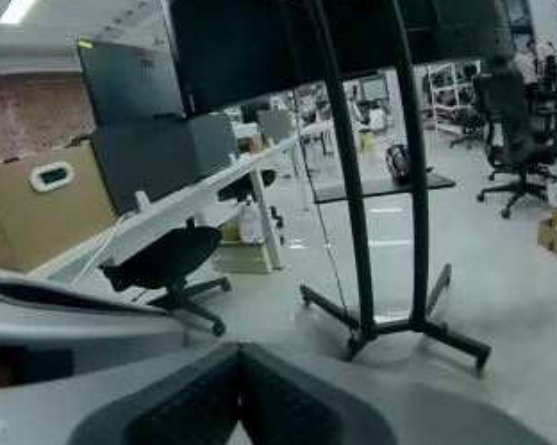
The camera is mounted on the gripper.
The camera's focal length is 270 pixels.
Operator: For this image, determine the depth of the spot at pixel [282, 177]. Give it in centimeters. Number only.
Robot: 426.9
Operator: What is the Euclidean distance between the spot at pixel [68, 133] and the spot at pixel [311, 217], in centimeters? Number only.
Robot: 334.5
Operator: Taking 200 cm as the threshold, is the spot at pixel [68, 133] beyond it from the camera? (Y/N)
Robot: Y
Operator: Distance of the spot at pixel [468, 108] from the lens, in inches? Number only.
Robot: 141.8
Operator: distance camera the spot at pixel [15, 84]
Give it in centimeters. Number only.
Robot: 212.5
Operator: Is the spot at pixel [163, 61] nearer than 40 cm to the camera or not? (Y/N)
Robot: N
